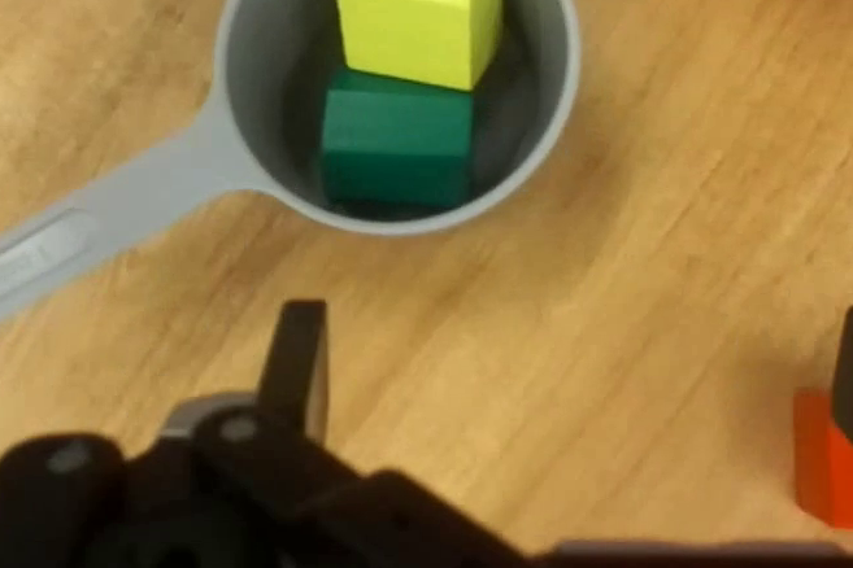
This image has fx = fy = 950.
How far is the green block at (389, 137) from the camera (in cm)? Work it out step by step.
Real span ≈ 3.7 cm
Edges: (322, 134), (470, 142)
Apparent span = √((470 − 322)² + (142 − 134)²) = 148 px
Depth = focal length × real span ÷ apparent span = 950 × 3.7 ÷ 148 = 23.8 cm
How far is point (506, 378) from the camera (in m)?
0.270
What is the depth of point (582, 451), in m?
0.266
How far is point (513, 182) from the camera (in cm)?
21.8
